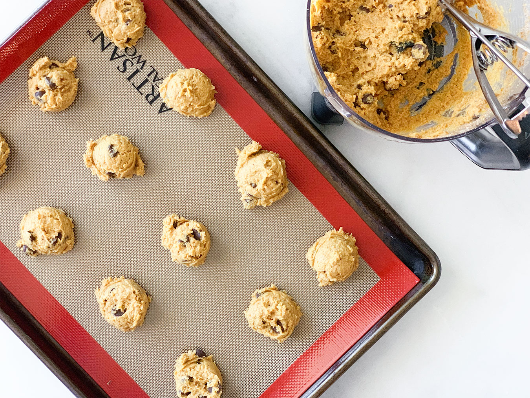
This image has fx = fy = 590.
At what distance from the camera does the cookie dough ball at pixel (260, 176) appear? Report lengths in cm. roughly 52.1 cm
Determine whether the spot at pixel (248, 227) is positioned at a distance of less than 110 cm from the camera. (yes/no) yes
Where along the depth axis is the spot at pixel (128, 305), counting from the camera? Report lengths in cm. roughly 53.3 cm
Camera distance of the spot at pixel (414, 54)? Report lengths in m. roughly 0.469 m
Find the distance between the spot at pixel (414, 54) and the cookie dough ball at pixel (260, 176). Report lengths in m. roughly 0.164 m
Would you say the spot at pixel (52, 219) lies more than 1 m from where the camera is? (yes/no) no
